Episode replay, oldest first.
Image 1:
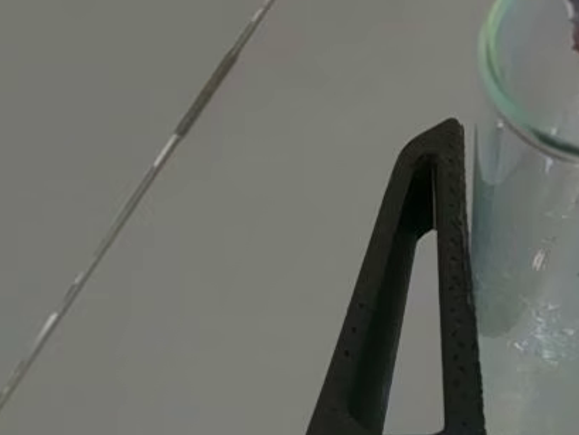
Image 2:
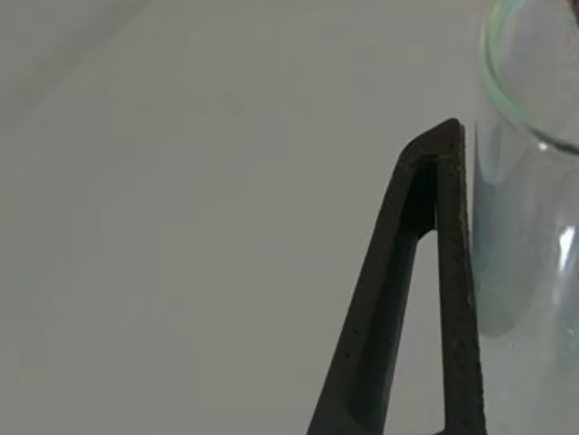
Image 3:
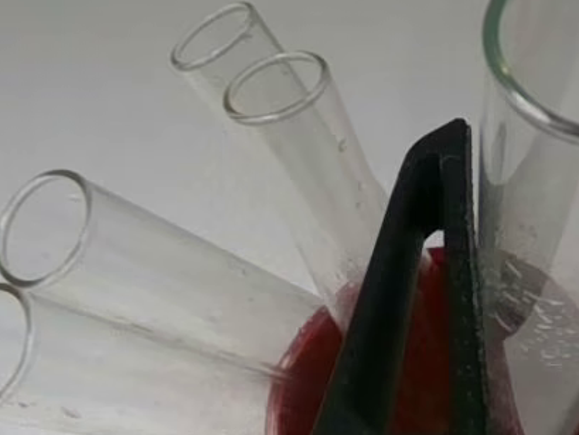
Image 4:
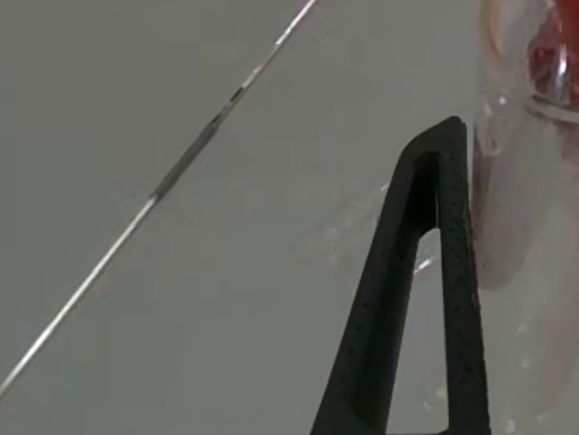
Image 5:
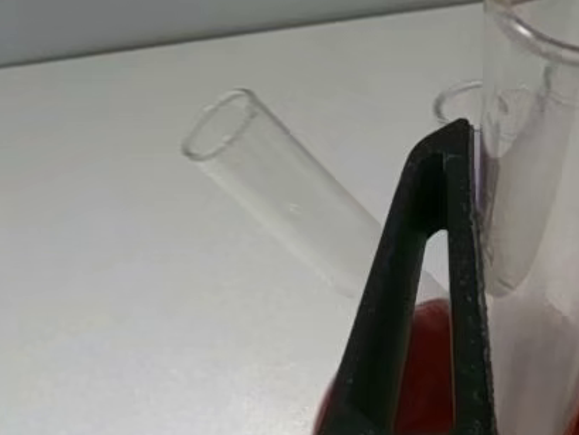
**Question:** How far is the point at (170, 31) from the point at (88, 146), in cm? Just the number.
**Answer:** 6.3

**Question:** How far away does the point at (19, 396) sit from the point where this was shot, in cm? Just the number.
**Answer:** 38.0

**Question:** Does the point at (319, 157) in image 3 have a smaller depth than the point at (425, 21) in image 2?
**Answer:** yep

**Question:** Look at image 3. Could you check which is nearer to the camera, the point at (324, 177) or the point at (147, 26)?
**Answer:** point at (324, 177)

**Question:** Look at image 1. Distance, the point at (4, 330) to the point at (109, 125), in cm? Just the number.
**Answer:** 10.3

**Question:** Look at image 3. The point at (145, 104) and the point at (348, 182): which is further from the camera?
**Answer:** point at (145, 104)

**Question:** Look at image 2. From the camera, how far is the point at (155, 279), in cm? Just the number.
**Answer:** 45.7

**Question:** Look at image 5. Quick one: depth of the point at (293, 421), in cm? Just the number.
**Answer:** 33.3

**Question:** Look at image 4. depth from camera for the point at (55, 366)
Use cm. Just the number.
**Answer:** 45.0

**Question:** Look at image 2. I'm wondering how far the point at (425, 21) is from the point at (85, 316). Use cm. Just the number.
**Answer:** 21.4

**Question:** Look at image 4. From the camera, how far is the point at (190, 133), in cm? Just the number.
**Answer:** 44.5

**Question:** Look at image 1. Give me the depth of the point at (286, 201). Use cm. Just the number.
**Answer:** 44.9

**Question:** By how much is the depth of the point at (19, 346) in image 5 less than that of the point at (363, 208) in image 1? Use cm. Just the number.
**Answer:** 6.6

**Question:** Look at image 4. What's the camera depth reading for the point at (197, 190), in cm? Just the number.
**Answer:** 45.0

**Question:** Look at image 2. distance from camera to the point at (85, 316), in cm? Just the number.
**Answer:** 45.6

